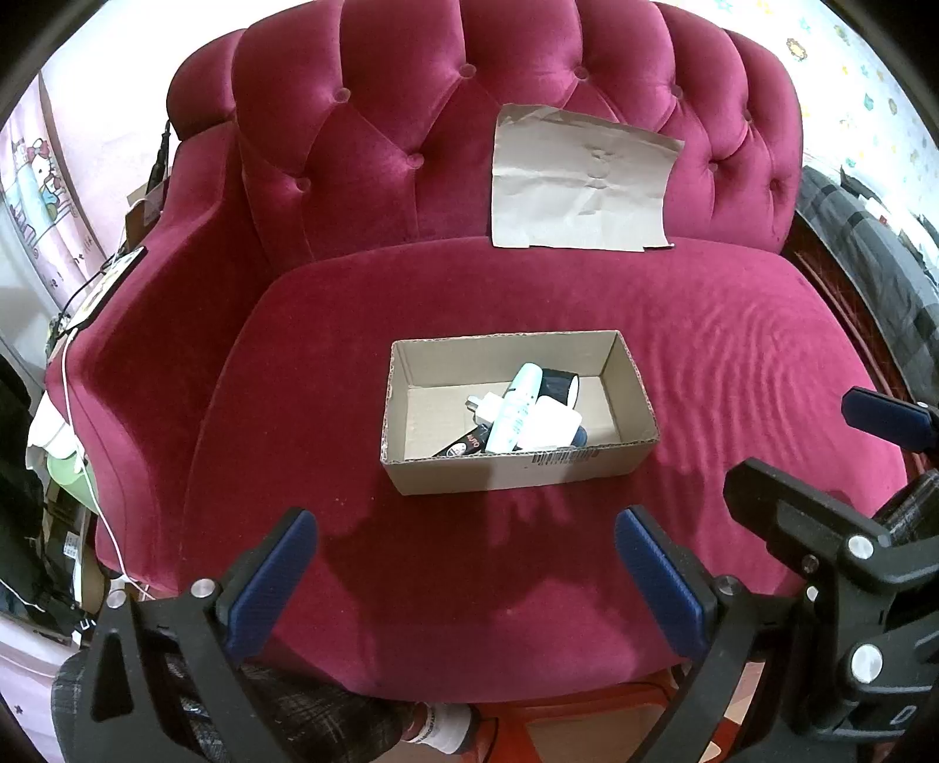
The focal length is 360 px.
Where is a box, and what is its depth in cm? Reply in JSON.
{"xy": [432, 377], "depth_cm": 35.6}
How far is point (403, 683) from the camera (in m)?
0.222
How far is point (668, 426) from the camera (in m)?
0.330
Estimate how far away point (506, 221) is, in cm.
49.3
